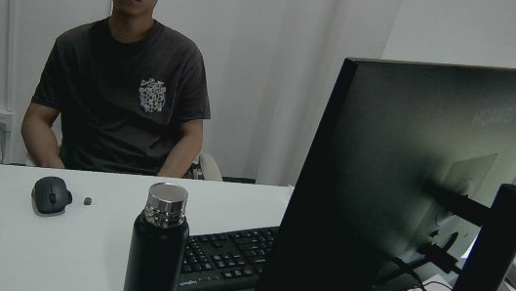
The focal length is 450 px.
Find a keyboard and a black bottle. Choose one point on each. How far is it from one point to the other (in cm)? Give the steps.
Keyboard: at (221, 264), depth: about 77.4 cm
Black bottle: at (161, 228), depth: about 54.3 cm
Gap across the image: about 13.1 cm
Depth gap = 77.4 - 54.3 = 23.1 cm
Total distance = sqrt(gap across the image^2 + depth gap^2) = sqrt(13.1^2 + 23.1^2) = 26.6 cm
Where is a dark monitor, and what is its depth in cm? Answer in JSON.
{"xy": [415, 135], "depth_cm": 40.3}
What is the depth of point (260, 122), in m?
2.449
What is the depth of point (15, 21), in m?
1.973
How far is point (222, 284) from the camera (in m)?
0.728
